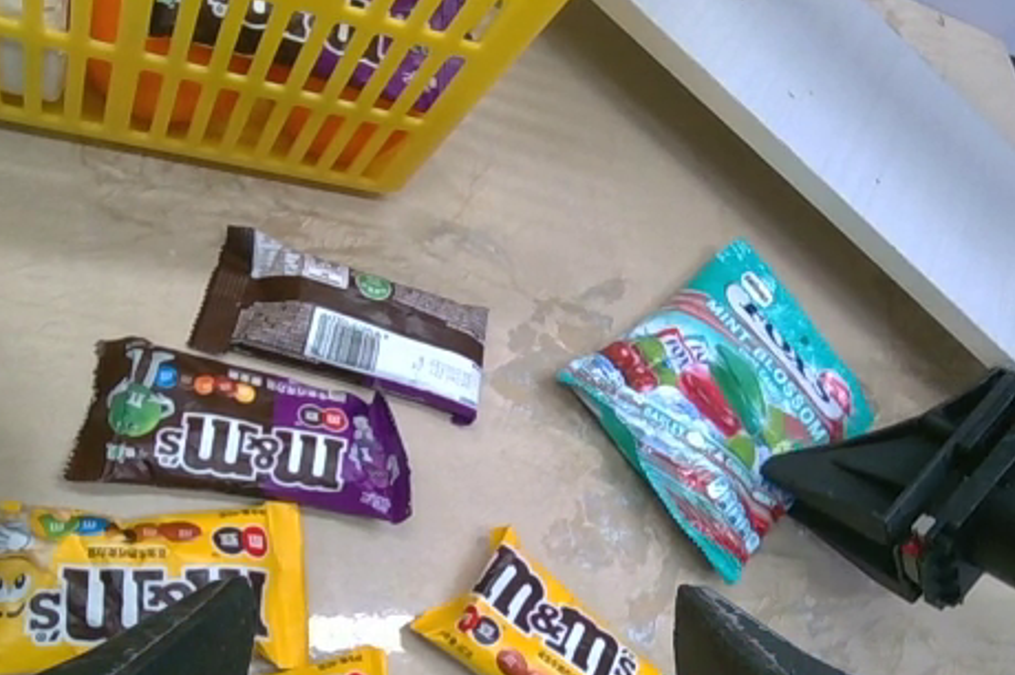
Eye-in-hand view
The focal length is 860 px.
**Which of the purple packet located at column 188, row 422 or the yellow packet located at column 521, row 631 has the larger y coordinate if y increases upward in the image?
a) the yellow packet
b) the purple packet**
b

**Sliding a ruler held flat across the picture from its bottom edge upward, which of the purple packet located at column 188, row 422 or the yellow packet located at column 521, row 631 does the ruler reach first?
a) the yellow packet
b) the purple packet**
a

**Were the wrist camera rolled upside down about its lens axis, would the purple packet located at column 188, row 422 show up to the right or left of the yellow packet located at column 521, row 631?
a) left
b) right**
b

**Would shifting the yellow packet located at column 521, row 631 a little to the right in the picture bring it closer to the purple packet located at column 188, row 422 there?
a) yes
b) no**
b

